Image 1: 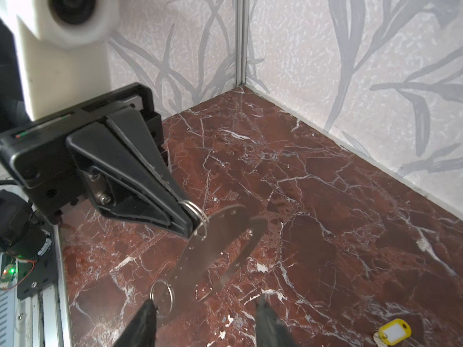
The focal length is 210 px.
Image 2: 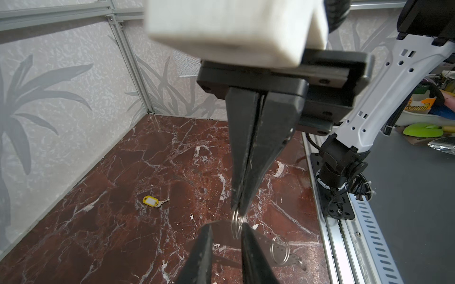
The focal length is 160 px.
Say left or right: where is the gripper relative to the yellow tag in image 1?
Left.
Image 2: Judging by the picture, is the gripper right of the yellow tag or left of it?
Right.
